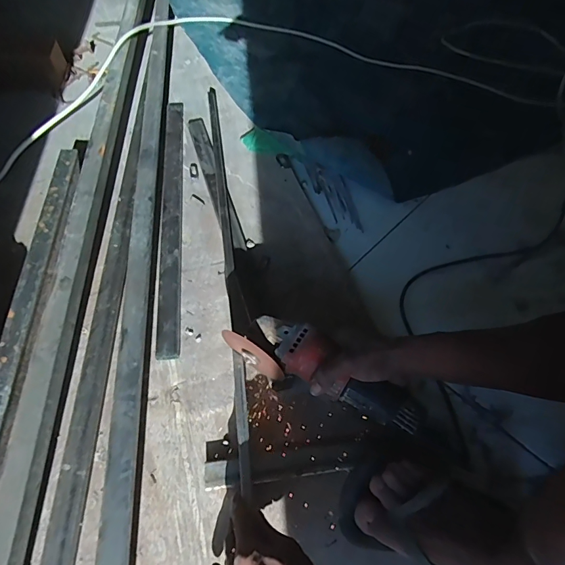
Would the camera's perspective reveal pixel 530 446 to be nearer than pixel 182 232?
Yes

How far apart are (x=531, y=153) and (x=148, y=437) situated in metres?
1.05

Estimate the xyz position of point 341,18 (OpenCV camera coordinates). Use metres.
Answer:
(0.189, -0.841, 1.285)

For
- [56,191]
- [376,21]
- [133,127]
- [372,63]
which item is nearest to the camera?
[56,191]

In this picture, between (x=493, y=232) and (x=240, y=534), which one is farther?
(x=493, y=232)

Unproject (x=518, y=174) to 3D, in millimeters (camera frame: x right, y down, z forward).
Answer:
(523, -239, 895)

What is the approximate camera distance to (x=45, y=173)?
804 mm

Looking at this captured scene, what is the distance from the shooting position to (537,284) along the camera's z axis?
28.86 inches

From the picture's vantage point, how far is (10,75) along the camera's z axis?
0.91m

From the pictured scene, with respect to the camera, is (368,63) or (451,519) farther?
(368,63)

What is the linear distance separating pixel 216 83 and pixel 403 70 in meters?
0.48

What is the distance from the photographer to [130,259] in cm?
64.4

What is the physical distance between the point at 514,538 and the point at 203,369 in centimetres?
42.9

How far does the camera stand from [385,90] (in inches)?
42.22

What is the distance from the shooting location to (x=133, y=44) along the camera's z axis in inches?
38.16

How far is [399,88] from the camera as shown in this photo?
1.06 m

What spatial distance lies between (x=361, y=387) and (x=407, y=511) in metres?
0.14

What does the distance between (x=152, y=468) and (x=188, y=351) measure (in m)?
0.17

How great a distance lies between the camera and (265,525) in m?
0.44

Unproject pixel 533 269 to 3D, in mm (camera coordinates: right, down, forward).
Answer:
(468, -24, 755)

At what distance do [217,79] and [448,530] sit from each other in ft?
3.21

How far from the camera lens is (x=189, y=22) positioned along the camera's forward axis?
1.07 m

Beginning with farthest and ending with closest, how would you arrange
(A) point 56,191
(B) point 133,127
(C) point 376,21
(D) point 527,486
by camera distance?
1. (C) point 376,21
2. (B) point 133,127
3. (A) point 56,191
4. (D) point 527,486
